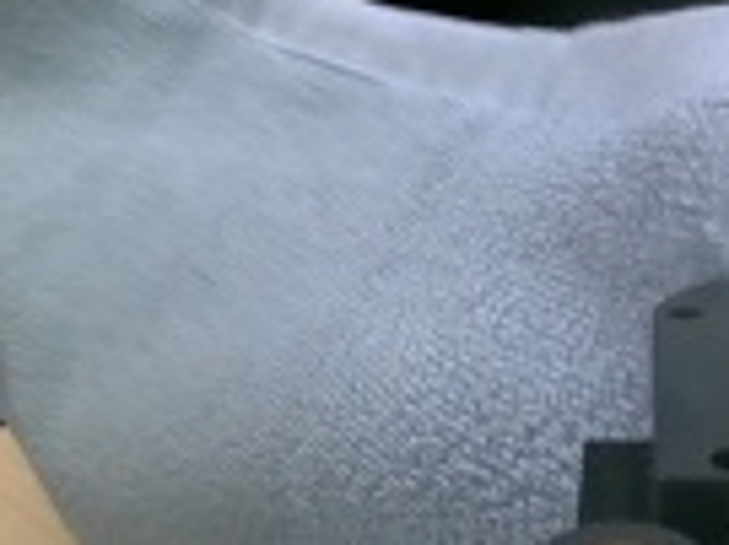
Question: I'd like the distance from the camera to the spot at pixel (x=548, y=272). (Unit: cm) Roughly is fine. Leave out the unit.
Answer: 15

Question: Let me know the depth of the spot at pixel (x=672, y=137). (Unit: cm) Roughly is fine. Leave out the unit.
Answer: 14

Question: How far from the spot at pixel (x=477, y=402) is the spot at pixel (x=710, y=412) (cm)? Roughly is fine. Leave out the unit.
Answer: 7

Question: Say whether the spot at pixel (x=710, y=412) is located less than 6 centimeters from the camera that shot this. Yes or no?
Answer: no

